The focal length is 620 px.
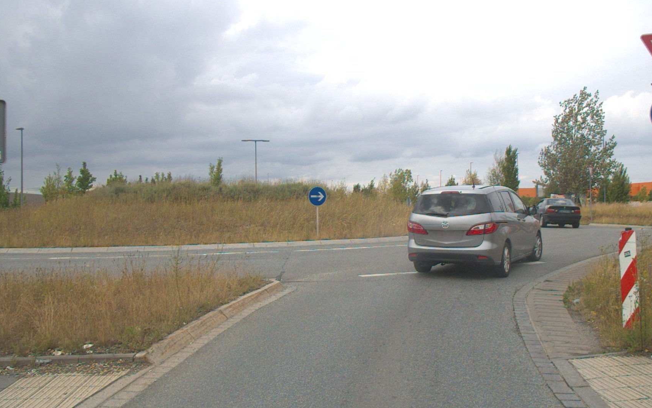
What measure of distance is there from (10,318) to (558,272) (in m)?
9.29

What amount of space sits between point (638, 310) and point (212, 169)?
22997 mm

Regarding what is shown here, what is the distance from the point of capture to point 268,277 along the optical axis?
446 inches

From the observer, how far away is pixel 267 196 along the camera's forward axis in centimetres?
2519

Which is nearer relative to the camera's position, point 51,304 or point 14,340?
point 14,340

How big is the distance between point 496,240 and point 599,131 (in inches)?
101

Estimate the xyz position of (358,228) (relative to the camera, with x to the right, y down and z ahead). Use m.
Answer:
(1.14, 0.81, 21.70)

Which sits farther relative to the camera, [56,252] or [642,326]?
[56,252]

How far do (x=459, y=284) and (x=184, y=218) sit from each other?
13.6 m

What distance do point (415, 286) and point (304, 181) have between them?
58.9 feet

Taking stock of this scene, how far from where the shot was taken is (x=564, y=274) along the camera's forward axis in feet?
37.1

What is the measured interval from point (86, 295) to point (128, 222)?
14.7m

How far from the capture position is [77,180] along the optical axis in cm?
7085

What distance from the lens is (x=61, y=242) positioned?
59.1ft

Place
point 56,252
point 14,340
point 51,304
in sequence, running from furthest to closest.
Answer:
point 56,252 → point 51,304 → point 14,340

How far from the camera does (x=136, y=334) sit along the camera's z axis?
6.12 meters

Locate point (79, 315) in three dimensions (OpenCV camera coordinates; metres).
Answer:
(-2.69, 1.16, 6.72)

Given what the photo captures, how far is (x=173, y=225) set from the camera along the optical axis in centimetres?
2051

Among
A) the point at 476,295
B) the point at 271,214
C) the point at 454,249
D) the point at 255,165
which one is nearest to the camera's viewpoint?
the point at 476,295

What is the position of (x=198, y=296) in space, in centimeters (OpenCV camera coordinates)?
(-168, 116, 814)

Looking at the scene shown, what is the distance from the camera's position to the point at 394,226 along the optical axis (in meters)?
20.7

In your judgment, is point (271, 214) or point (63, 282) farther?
point (271, 214)

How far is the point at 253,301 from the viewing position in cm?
866
